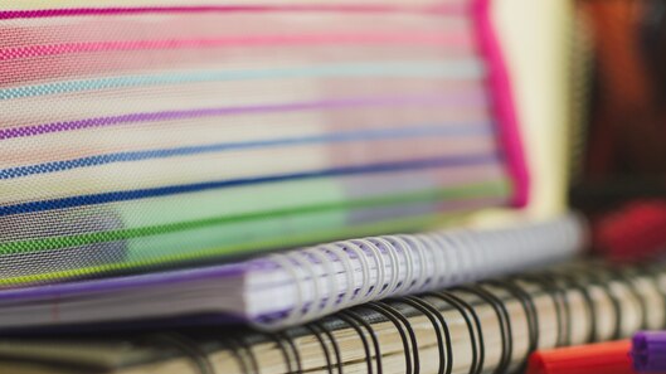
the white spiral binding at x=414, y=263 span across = 12 millimetres
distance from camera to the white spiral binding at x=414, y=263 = 335 millimetres
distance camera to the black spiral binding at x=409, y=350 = 328 millimetres
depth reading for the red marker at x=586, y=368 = 357 millimetres
